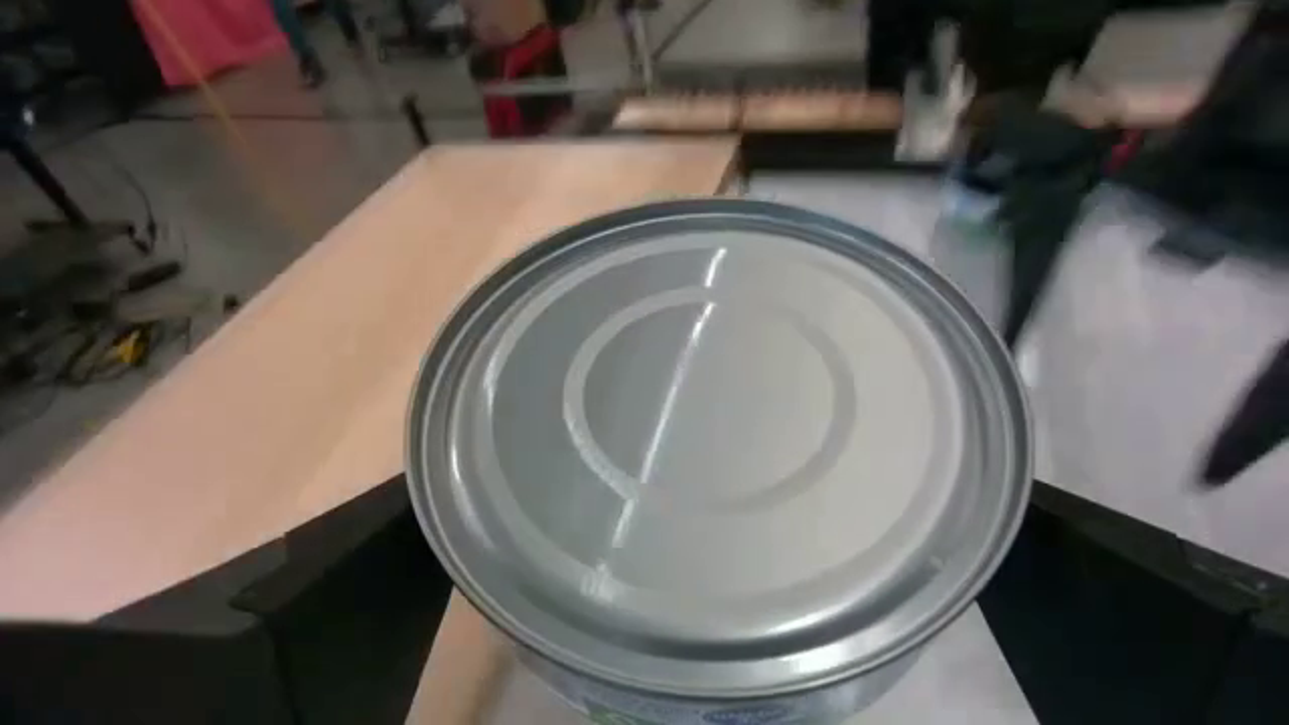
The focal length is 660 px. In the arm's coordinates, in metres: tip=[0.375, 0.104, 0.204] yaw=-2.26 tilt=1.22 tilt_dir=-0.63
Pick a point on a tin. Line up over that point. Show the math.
Tin: at (720, 448)
Going straight down, the gripper lands at: (710, 482)
Offset right in the picture ≈ 0.003 m
Offset up in the picture ≈ -0.011 m (as if seen from straight overhead; perspective puts the point's pixel above the landing spot)
Picture right, in the arm's axes = (cos(yaw), sin(yaw)) = (cos(-2.26), sin(-2.26)) = (-0.636, -0.772)
Picture up, in the arm's axes = (-sin(yaw), cos(yaw)) = (0.772, -0.636)
Move = offset right × picture right + offset up × picture up = 0.003 × (-0.636, -0.772) + (-0.011) × (0.772, -0.636) = (-0.010, 0.005) m
Target = tip + move = (0.375, 0.104) + (-0.010, 0.005) = (0.365, 0.109) m
Distance to move = √((-0.010)² + 0.005²) = 0.011 m
Lined up already (within 0.02 m)? 0.011 < 0.02, so yes
